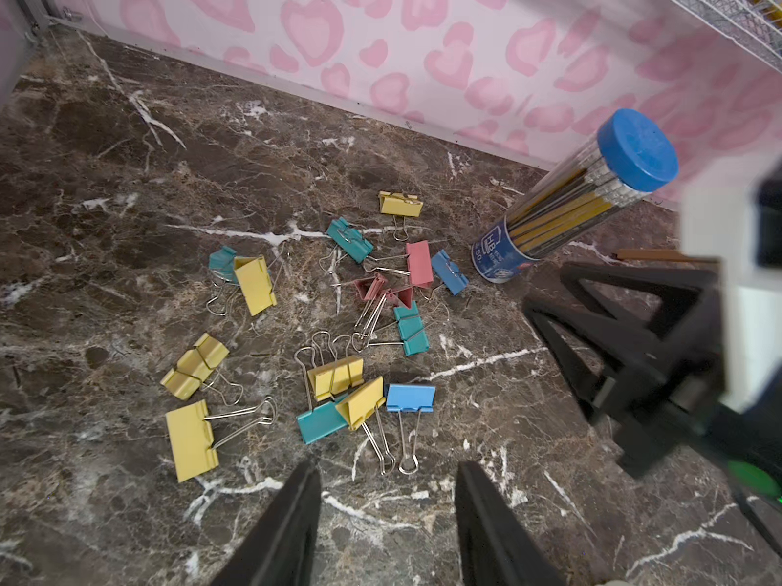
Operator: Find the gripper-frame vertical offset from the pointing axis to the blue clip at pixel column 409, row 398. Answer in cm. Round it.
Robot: 15 centimetres down.
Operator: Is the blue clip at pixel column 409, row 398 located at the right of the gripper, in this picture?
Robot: Yes.
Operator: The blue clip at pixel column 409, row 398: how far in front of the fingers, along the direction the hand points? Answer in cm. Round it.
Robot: 19 centimetres.
